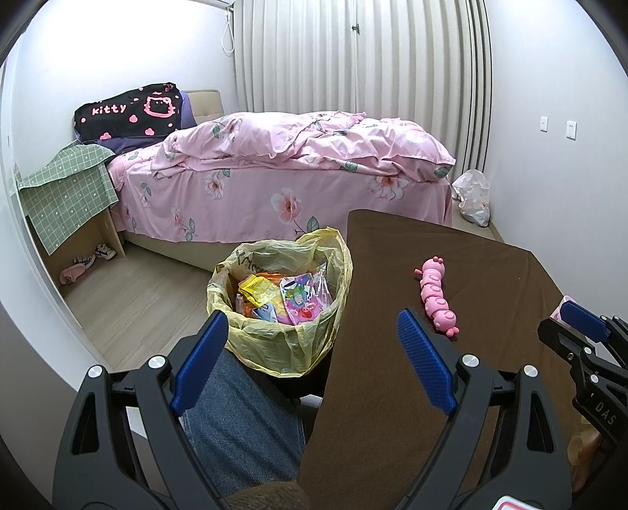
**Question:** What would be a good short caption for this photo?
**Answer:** Pink caterpillar-like toy in a bedroom

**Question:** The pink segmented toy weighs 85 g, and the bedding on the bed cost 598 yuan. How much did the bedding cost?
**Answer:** The bedding cost 598 yuan.

**Question:** Looking at this photo, is the bin near (281, 310) or the brown table near (399, 418) farther from where the picture was taken?
**Answer:** the bin

**Question:** Depth estimate for the spot at (325, 321), please. Use millimeters. Roughly is fine. Spell it out.
**Answer:** three hundred five millimetres

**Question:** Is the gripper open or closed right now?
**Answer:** The gripper is open.

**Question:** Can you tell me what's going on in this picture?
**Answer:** A gripper with blue pads is held over a brown-covered table with a pink segmented toy on it, beside a lined bin of colourful packets and a bed with pink floral bedding.

**Question:** Would the yellow plastic bag near (275, 345) be more than 500 millimetres from the camera in this shot? Yes or no?
**Answer:** no

